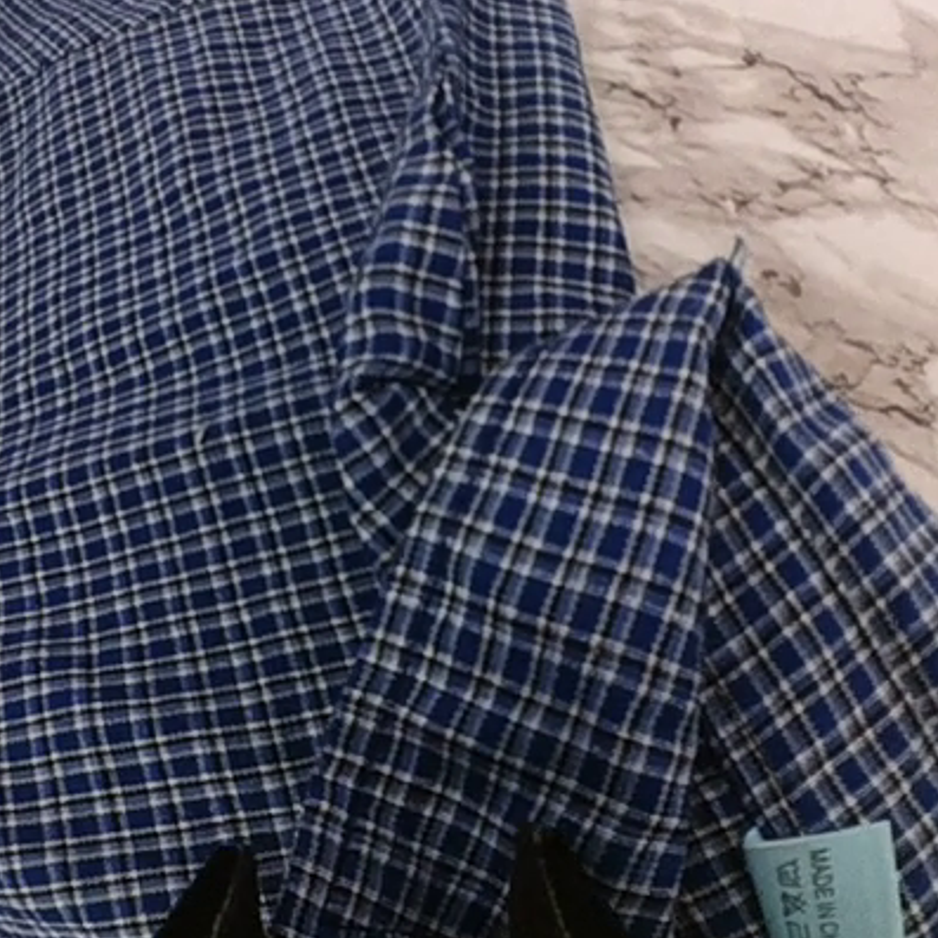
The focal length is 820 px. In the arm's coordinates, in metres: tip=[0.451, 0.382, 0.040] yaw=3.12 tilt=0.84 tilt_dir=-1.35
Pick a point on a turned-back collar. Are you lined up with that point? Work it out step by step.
Turned-back collar: pixel (575, 520)
Going straight down, the gripper lands at: (395, 865)
Gap right in the image: about 0.028 m
Gap up in the image: about 0.045 m
Image right, in the arm's axes = (cos(yaw), sin(yaw)) = (cos(3.12), sin(3.12)) = (-1.000, 0.022)
Image up, in the arm's axes = (-sin(yaw), cos(yaw)) = (-0.022, -1.000)
Move = gap right * image right + gap up * image up = 0.028 * (-1.000, 0.022) + 0.045 * (-0.022, -1.000) = (-0.029, -0.044) m
Target = tip + move = (0.451, 0.382) + (-0.029, -0.044) = (0.422, 0.338) m
Length of the move = sqrt((-0.029)^2 + (-0.044)^2) = 0.053 m
Lined up (within 0.02 m)? 0.053 >= 0.02, so no
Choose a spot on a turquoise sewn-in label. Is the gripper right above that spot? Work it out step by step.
Turquoise sewn-in label: pixel (818, 899)
Going straight down, the gripper lands at: (395, 865)
Gap right in the image: about 0.060 m
Gap up in the image: about -0.009 m
Image right, in the arm's axes = (cos(yaw), sin(yaw)) = (cos(3.12), sin(3.12)) = (-1.000, 0.022)
Image up, in the arm's axes = (-sin(yaw), cos(yaw)) = (-0.022, -1.000)
Move = gap right * image right + gap up * image up = 0.060 * (-1.000, 0.022) + (-0.009) * (-0.022, -1.000) = (-0.060, 0.010) m
Target = tip + move = (0.451, 0.382) + (-0.060, 0.010) = (0.391, 0.392) m
Length of the move = sqrt((-0.060)^2 + 0.010^2) = 0.061 m
Lined up (within 0.02 m)? 0.061 >= 0.02, so no
